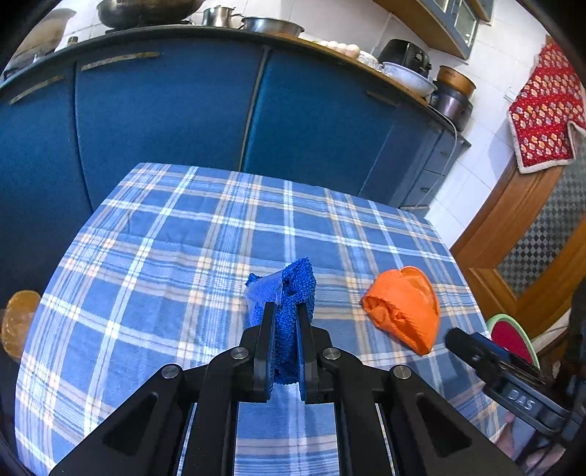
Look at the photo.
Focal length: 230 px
Query: Between pixel (x=308, y=110) and pixel (x=212, y=115), how far is it? Use millimetres. Tell me briefly.
Result: Around 226 mm, point to point.
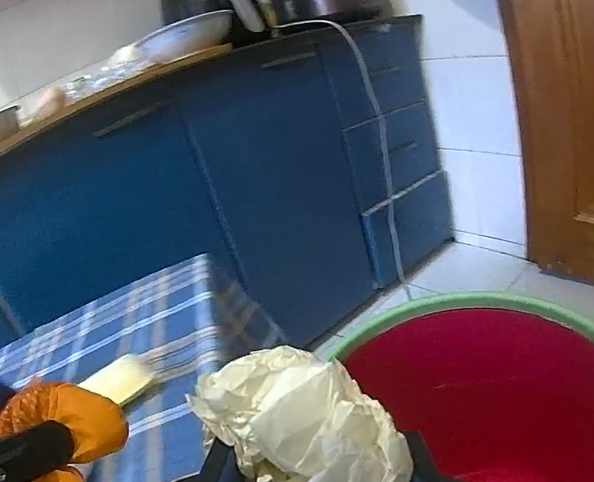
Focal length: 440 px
Query: Between pixel (x=50, y=208) and pixel (x=376, y=325), how far is it? Use millimetres. Tell me briefly.
Result: Around 627 mm, point to point.
